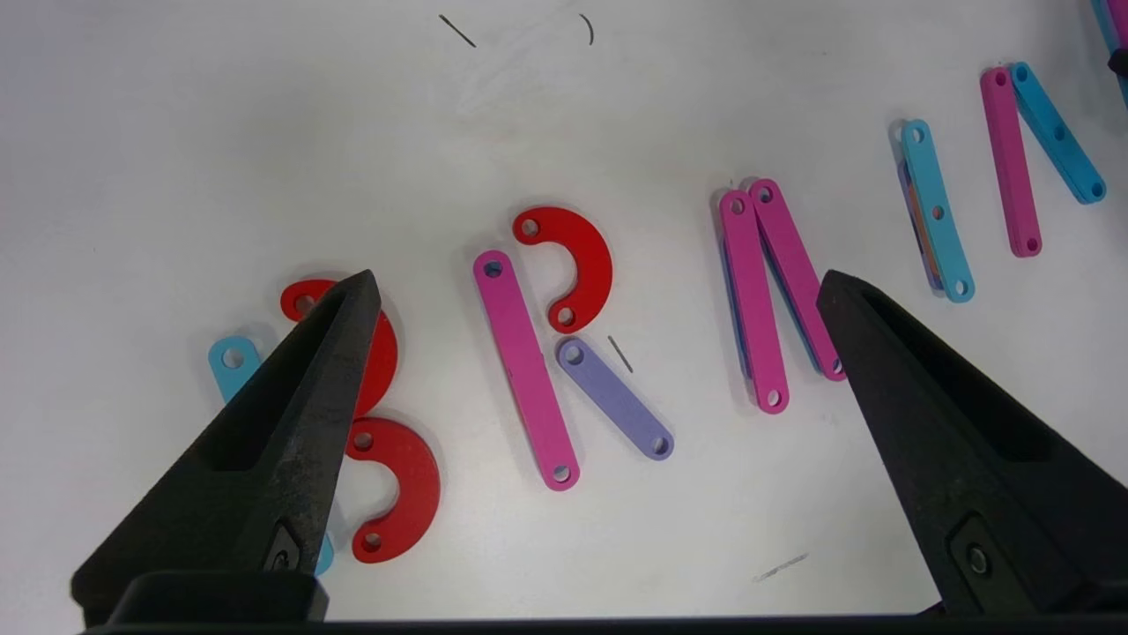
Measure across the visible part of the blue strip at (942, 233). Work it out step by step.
Actual size ≈ 11.9 cm
Edges: (910, 122), (962, 302)
Size in the image = √((962 − 910)² + (302 − 122)²) = 187 px
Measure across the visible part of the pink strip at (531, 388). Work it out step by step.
Actual size ≈ 13.2 cm
Edges: (486, 251), (565, 489)
Size in the image = √((565 − 486)² + (489 − 251)²) = 251 px
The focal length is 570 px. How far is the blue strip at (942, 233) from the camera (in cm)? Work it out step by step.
Distance from the camera = focal length × actual size / size in the image = 570 × 11.9 / 187 = 36.3 cm
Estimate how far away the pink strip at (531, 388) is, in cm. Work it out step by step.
Distance from the camera = focal length × actual size / size in the image = 570 × 13.2 / 251 = 30.0 cm
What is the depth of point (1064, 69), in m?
0.395
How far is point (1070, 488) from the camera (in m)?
0.072
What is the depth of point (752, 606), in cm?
33.8
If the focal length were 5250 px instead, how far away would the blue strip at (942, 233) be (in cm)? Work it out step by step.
Distance from the camera = focal length × actual size / size in the image = 5250 × 11.9 / 187 = 334.1 cm
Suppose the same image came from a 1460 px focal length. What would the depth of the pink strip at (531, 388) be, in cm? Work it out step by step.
Distance from the camera = focal length × actual size / size in the image = 1460 × 13.2 / 251 = 76.8 cm
